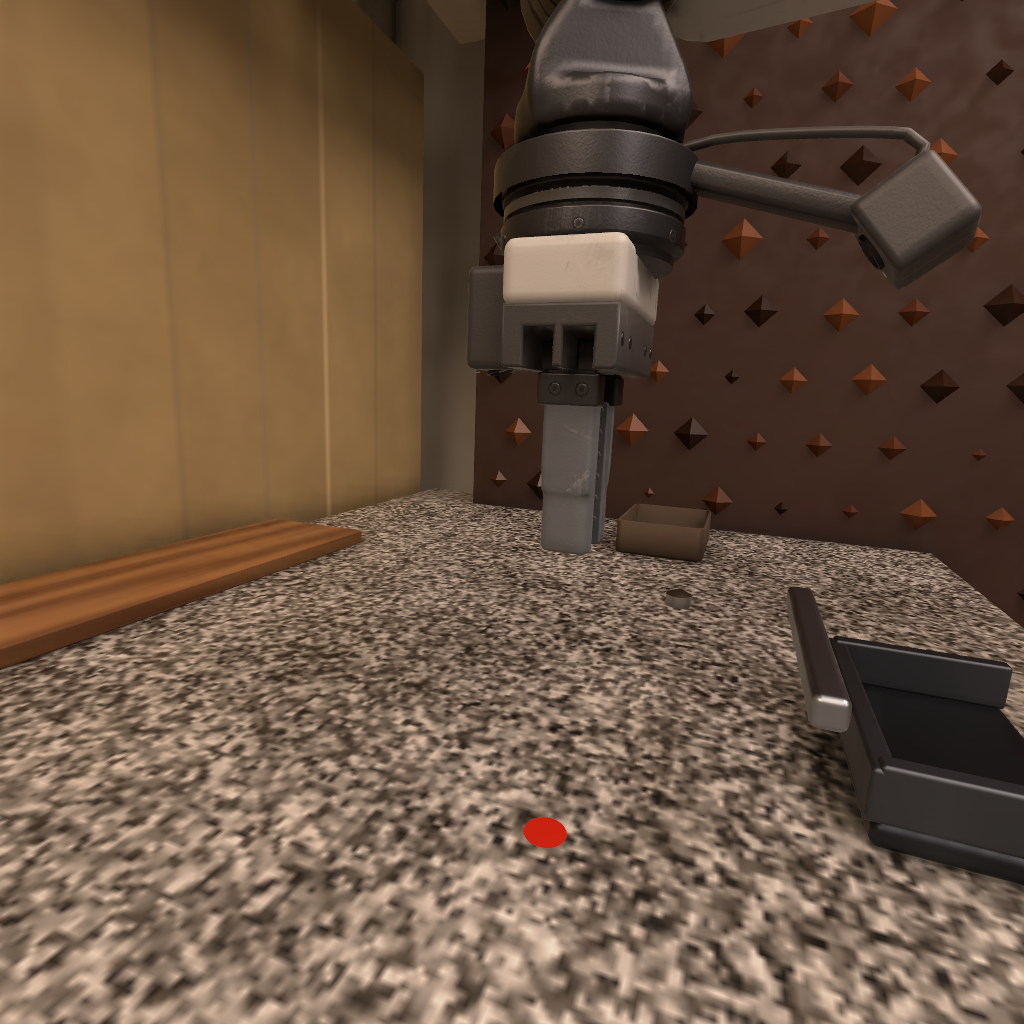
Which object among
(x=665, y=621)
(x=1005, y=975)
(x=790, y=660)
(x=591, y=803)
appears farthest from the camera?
(x=665, y=621)

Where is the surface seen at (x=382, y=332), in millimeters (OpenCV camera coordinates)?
(-208, -289, 962)

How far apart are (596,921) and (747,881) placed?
0.063 m

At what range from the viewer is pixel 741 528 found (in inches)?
33.35

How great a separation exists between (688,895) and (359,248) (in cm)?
90.0

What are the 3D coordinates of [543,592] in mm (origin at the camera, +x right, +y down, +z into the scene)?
(29, 75, 554)

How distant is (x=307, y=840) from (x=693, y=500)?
0.730 metres

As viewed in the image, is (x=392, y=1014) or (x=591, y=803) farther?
(x=591, y=803)

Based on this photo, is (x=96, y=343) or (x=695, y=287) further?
(x=695, y=287)

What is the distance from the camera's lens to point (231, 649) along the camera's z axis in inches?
16.11

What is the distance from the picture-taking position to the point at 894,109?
70.8cm

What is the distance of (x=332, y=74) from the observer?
2.605 ft

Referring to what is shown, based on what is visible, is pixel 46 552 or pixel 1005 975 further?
pixel 46 552

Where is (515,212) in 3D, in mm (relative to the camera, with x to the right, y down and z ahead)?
(1, -98, 196)

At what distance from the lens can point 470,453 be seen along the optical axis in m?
1.246

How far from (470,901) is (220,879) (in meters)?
0.092

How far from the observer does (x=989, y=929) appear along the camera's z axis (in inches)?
8.27

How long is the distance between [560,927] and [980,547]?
0.794m

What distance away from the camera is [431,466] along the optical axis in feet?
4.213

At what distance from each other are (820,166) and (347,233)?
24.82 inches

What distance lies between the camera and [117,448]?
1.884 ft

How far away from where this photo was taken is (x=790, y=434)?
0.805 metres

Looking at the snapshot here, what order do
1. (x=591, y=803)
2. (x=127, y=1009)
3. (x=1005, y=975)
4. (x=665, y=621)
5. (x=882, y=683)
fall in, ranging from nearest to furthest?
(x=127, y=1009) → (x=1005, y=975) → (x=591, y=803) → (x=882, y=683) → (x=665, y=621)
